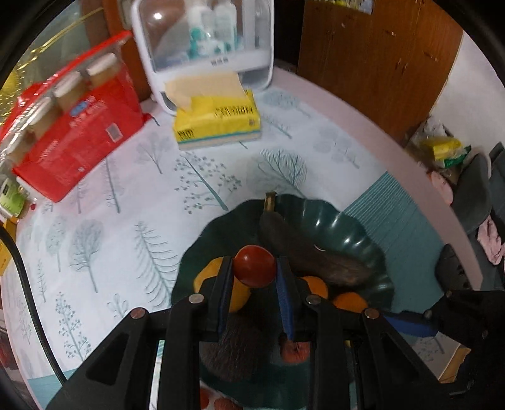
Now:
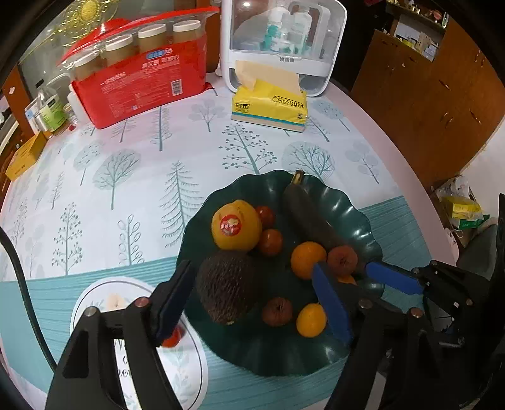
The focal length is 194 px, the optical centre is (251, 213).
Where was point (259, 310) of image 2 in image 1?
[272, 354]
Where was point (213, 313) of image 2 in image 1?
[228, 379]
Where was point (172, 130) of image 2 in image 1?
[124, 184]
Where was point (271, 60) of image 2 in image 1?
[203, 68]
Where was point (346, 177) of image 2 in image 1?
[322, 175]
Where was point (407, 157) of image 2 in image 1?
[372, 114]
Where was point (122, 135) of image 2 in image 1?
[79, 204]
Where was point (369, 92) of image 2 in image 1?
[316, 62]
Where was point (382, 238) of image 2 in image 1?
[378, 231]
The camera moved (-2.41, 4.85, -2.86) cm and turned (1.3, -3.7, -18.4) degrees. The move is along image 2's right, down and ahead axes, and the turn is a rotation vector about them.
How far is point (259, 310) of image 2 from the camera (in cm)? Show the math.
In image 1: (272, 354)
Lens distortion: too large to triangulate
Depth: about 18.7 cm
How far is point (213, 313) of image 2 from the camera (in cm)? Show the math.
In image 1: (228, 379)
Lens distortion: too large to triangulate
Depth: about 15.0 cm
